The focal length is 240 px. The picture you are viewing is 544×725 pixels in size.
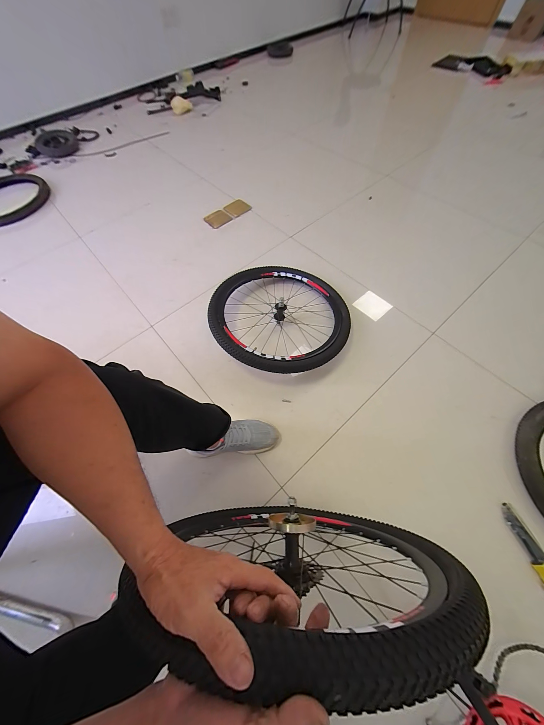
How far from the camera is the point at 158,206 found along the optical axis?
4.347 ft

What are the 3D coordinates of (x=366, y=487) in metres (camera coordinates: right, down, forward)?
(0.273, 0.362, 0.694)

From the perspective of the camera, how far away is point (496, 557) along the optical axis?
2.009 feet

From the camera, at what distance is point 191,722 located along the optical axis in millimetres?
184

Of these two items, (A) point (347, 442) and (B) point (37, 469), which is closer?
(B) point (37, 469)

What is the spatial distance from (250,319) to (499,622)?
1061mm

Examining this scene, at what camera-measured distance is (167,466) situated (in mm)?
737

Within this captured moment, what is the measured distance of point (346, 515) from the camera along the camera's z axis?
24.46 inches

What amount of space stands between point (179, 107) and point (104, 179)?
2.500 ft

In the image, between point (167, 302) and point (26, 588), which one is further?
point (167, 302)

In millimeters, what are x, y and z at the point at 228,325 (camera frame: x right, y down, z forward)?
(-157, -135, 870)

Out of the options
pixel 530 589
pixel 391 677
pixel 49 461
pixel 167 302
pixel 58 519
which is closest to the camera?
pixel 391 677

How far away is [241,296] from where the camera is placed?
3.258ft

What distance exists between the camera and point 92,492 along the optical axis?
23.6 centimetres

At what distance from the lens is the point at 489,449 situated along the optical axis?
719mm

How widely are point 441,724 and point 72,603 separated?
884mm

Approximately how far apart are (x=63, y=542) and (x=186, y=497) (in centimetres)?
35.4

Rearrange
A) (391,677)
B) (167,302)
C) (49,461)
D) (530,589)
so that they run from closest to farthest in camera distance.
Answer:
(391,677), (49,461), (530,589), (167,302)

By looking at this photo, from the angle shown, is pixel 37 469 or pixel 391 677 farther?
pixel 37 469

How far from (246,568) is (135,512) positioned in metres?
0.132

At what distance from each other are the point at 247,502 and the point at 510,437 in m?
0.812

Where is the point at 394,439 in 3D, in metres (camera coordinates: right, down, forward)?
(0.387, 0.245, 0.758)

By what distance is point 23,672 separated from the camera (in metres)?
0.278
